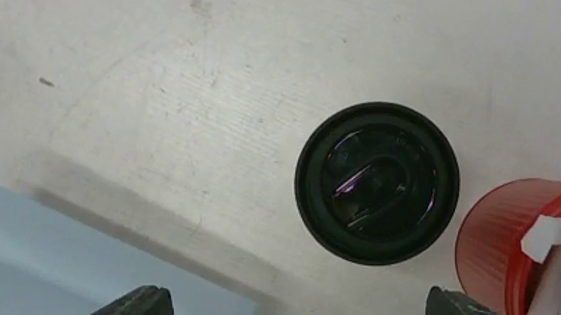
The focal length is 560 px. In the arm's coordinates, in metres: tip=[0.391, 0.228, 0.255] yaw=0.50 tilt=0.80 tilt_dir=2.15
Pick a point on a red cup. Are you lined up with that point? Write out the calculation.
Red cup: pixel (498, 245)
Spot straight below the gripper: (315, 218)
Offset right in the image ≈ 0.095 m
Offset up in the image ≈ -0.013 m
Image right, in the arm's axes = (cos(yaw), sin(yaw)) = (cos(0.50), sin(0.50)) = (0.878, 0.479)
Image up, in the arm's axes = (-sin(yaw), cos(yaw)) = (-0.479, 0.878)
Move = offset right × image right + offset up × image up = 0.095 × (0.878, 0.479) + (-0.013) × (-0.479, 0.878) = (0.090, 0.034) m
Goal = tip + move = (0.391, 0.228) + (0.090, 0.034) = (0.481, 0.262) m
Length of the move = √(0.090² + 0.034²) = 0.096 m
Lined up (within 0.02 m)? 0.096 ≥ 0.02, so no
